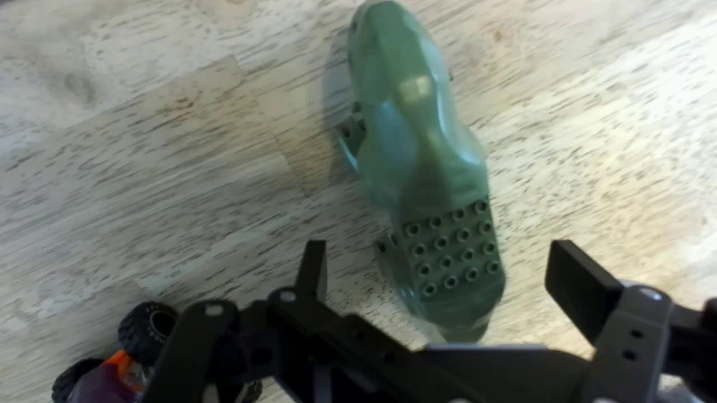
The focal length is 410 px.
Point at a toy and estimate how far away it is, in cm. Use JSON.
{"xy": [409, 146], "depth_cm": 12.6}
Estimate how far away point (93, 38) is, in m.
0.145
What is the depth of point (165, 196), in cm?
16.7
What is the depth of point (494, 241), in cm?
14.0
